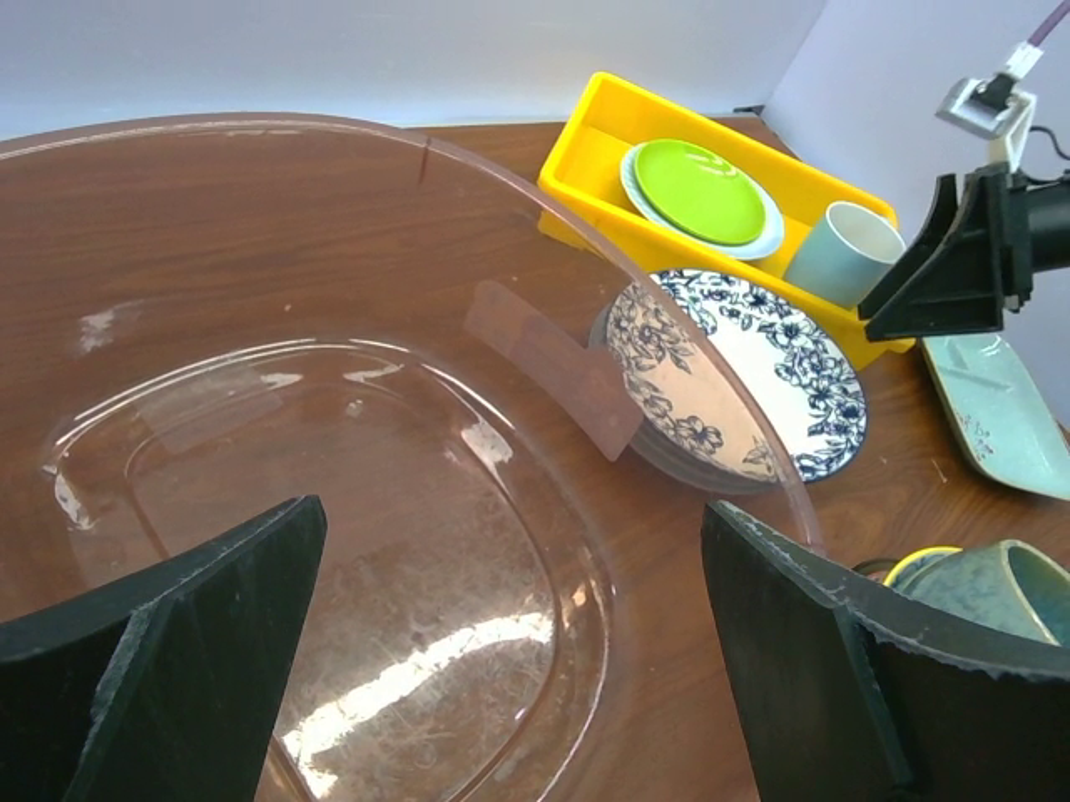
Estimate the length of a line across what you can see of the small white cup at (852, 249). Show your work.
Actual size ≈ 9.6 cm
Endpoints: (820, 297), (875, 215)
Size in pixels = √((875 - 820)² + (297 - 215)²) = 99 px
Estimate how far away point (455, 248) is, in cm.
41.3
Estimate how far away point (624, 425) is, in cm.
39.8
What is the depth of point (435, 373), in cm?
47.9
